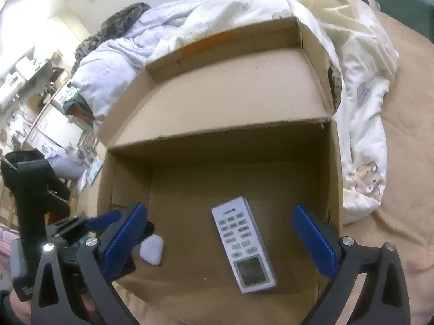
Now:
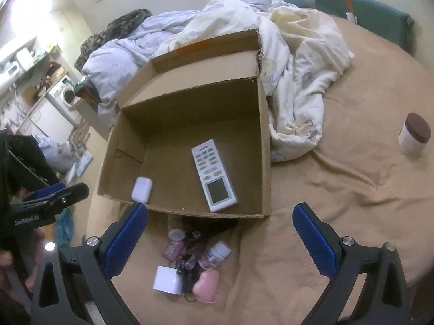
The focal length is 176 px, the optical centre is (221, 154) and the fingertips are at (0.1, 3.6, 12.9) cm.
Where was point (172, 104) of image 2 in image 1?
[187, 142]
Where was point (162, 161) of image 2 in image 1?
[173, 214]
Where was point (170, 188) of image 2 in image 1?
[187, 254]
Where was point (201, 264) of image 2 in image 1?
out of view
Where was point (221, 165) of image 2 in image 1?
[256, 238]
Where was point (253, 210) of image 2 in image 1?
[294, 288]
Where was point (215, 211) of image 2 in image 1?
[248, 293]
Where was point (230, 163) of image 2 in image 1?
[268, 232]
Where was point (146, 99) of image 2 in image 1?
[143, 140]
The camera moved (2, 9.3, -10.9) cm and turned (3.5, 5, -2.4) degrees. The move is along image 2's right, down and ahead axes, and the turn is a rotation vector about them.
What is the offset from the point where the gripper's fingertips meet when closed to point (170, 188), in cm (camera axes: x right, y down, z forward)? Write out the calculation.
Same point in image 1: (187, 254)
Lens distortion: too large to triangulate
Depth by eye ≈ 32.3 cm
Right of the camera ≈ -9.7 cm
Down from the camera ≈ 6.5 cm
From the fingertips = (right, down, depth) - fingertips = (-9.7, 6.5, 32.3) - (0.1, 3.6, 12.9) = (-9.8, 2.9, 19.4) cm
Would the fingertips close on that exact spot? no
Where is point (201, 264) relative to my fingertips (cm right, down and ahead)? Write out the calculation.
Same point in image 1: out of view, so can't triangulate
Depth by eye ≈ 21.2 cm
Right of the camera ≈ -2.8 cm
Down from the camera ≈ 15.4 cm
From the fingertips = (right, down, depth) - fingertips = (-2.8, 15.4, 21.2) - (0.1, 3.6, 12.9) = (-2.9, 11.8, 8.3) cm
Would the fingertips close on that exact spot? no
